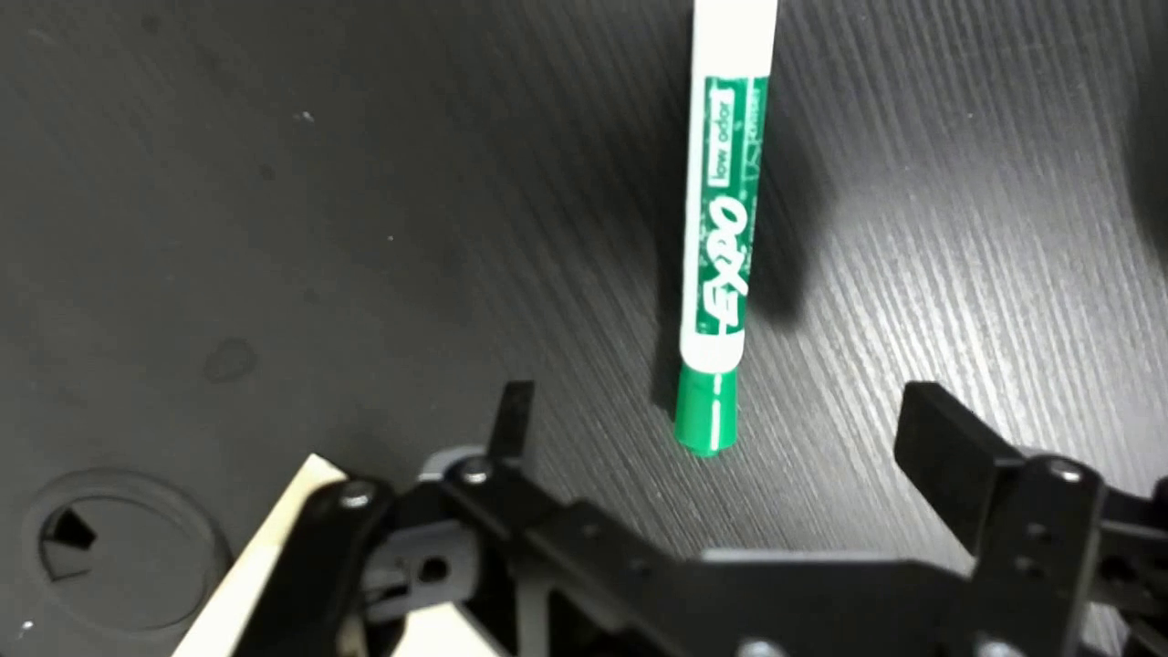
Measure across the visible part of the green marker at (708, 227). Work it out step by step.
Real size: about 1.7 cm
Edge pixels: (684, 226), (753, 229)
Size in the image = sqrt((753 - 684)^2 + (229 - 226)^2) = 69 px
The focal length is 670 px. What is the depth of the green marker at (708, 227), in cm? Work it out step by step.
Distance from the camera = focal length * real size / size in the image = 670 * 1.7 / 69 = 16.5 cm
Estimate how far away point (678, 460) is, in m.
0.203
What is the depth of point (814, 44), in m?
0.161
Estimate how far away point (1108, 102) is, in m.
0.164
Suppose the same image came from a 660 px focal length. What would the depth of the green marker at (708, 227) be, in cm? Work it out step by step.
Distance from the camera = focal length * real size / size in the image = 660 * 1.7 / 69 = 16.3 cm
